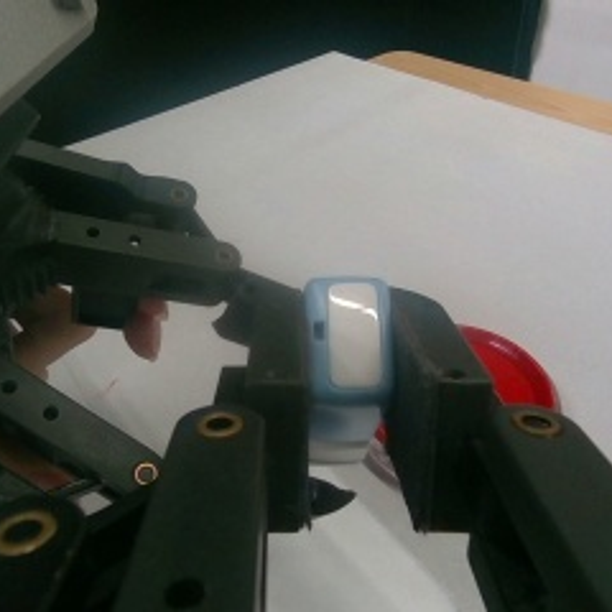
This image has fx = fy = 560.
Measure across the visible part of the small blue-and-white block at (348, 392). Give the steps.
Physical span: about 3.3 cm
Edge pixels: (348, 279), (348, 460)
Apparent span = 460 - 279 = 181 px
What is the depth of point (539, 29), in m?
1.56
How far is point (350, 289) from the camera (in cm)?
9.5
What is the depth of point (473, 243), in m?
0.32
